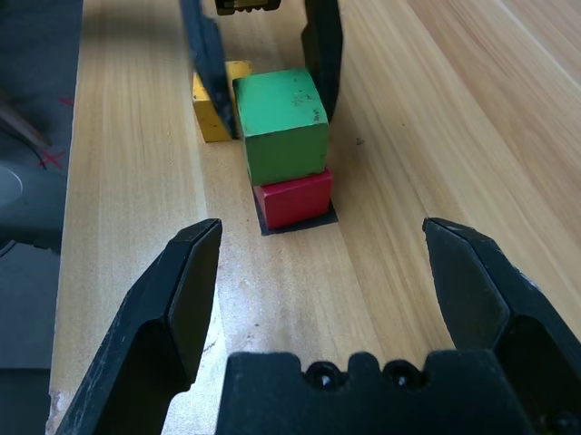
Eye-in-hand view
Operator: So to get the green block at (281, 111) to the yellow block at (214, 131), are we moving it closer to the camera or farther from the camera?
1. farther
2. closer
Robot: 1
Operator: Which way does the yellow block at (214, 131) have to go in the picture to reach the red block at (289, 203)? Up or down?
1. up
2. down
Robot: 2
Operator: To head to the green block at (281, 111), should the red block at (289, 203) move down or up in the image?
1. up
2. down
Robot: 1
